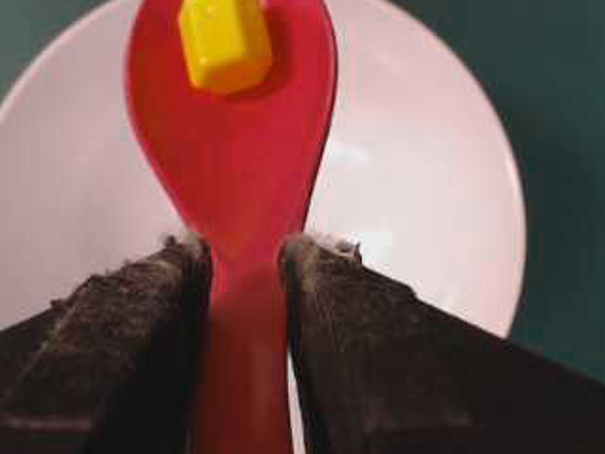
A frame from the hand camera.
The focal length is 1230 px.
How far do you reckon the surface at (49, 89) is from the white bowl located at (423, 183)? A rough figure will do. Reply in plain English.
The estimated distance from the white bowl located at (423, 183) to the surface at (49, 89) is 12 cm.
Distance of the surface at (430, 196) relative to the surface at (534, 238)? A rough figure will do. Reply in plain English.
Going straight from the surface at (534, 238) to the surface at (430, 196) covers 4 cm.
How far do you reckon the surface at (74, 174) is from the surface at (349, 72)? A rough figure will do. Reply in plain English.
The surface at (349, 72) lies at a distance from the surface at (74, 174) of about 9 cm.
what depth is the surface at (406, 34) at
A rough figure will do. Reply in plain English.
Seen from the camera, the surface at (406, 34) lies at a depth of 35 cm.
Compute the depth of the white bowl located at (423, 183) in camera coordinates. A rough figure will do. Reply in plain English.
Measured from the camera, the white bowl located at (423, 183) is 38 cm away.
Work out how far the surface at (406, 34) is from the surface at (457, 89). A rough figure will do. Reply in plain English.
The surface at (406, 34) and the surface at (457, 89) are 2 cm apart.
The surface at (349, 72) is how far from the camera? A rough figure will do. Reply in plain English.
The z-distance from the camera to the surface at (349, 72) is 38 cm.
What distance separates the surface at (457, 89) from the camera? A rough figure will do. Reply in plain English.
Along the camera's viewing axis, the surface at (457, 89) is 35 cm out.
